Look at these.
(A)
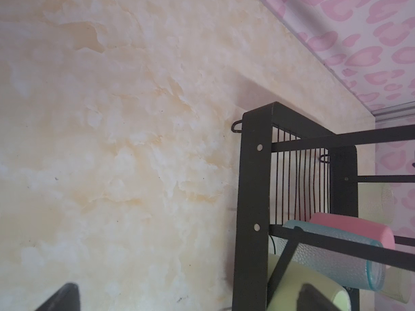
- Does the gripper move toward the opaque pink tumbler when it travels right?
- yes
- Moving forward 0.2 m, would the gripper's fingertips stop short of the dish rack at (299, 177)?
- yes
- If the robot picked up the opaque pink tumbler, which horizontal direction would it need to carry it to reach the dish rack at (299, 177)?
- left
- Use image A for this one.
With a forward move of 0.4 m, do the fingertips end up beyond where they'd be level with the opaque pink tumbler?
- yes
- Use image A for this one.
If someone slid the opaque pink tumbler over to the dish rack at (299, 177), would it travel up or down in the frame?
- up
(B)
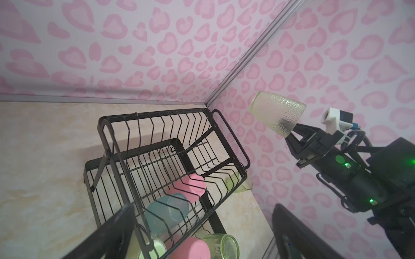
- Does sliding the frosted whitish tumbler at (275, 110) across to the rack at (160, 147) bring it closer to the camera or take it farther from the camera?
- farther
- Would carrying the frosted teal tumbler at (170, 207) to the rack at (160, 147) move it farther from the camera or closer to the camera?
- farther
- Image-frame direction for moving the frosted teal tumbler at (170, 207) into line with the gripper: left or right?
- right
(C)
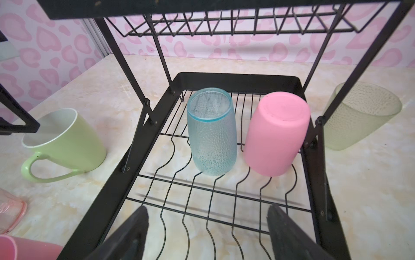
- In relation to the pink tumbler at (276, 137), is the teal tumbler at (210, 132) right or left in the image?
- left
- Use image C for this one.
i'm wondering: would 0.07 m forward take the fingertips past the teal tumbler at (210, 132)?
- no
